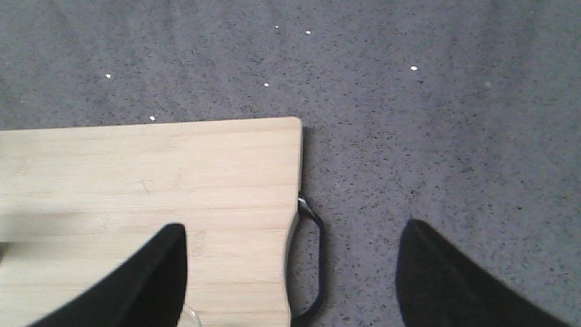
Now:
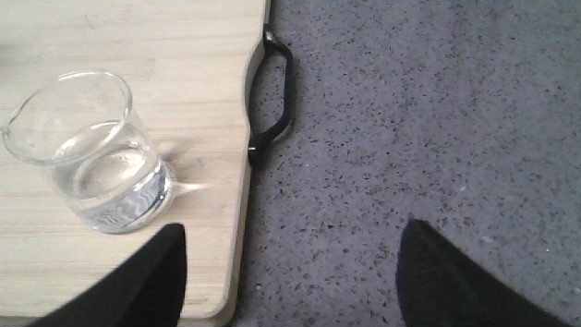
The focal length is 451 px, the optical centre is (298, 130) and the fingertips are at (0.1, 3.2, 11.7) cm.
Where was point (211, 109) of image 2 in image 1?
[255, 291]
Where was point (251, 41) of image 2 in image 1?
[288, 213]
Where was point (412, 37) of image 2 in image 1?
[429, 203]
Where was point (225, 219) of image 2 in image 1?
out of view
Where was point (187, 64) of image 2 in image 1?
[233, 238]
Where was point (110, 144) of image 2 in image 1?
out of view
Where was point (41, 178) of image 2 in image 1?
out of view
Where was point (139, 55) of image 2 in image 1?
[191, 227]
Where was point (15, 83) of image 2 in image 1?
[82, 255]
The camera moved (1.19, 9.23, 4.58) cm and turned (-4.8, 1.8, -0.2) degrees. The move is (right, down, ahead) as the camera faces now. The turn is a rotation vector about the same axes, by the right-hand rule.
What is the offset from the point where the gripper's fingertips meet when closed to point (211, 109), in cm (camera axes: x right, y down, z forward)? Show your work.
Same point in image 1: (255, 291)
Lens distortion: small
Corrected for the turn = (255, 291) rotated by (4.8, -1.8, 0.2) degrees = (241, 250)
Shift in y = 250 − 109 = 141 px
Pixels from centre = 250 − 130 = 120 px
Depth = (focal length × move down − pixels from centre × move ahead) ÷ shift = (451 × 9.23 − 120 × 4.58) ÷ 141 = (4162.73 − 549.6) ÷ 141 = 3613.13 ÷ 141 = 25.6 cm
Right of the camera = (x − centre x) × depth ÷ focal length = (211 − 298) × 25.6 ÷ 451 = -4.9 cm
Down from the camera = (y − centre y) × depth ÷ focal length = (109 − 130) × 25.6 ÷ 451 = -1.2 cm
Offset = (right, down, depth) − fingertips = (-4.9, -1.2, 25.6) − (0.1, 3.2, 11.7) = (-5.0, -4.4, 13.9) cm
Is that point where the fingertips would close? no
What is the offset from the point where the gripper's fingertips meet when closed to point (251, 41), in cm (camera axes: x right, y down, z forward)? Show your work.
Same point in image 1: (288, 213)
Lens distortion: small
Corrected for the turn = (288, 213) rotated by (4.8, -1.8, 0.2) degrees = (274, 174)
Shift in y = 174 − 41 = 133 px
Pixels from centre = 174 − 130 = 44 px
Depth = (focal length × move down − pixels from centre × move ahead) ÷ shift = (451 × 9.23 − 44 × 4.58) ÷ 133 = (4162.73 − 201.52) ÷ 133 = 3961.21 ÷ 133 = 29.8 cm
Right of the camera = (x − centre x) × depth ÷ focal length = (251 − 298) × 29.8 ÷ 451 = -3.1 cm
Down from the camera = (y − centre y) × depth ÷ focal length = (41 − 130) × 29.8 ÷ 451 = -5.9 cm
Offset = (right, down, depth) − fingertips = (-3.1, -5.9, 29.8) − (0.1, 3.2, 11.7) = (-3.2, -9.1, 18.1) cm
Is that point where the fingertips would close? no
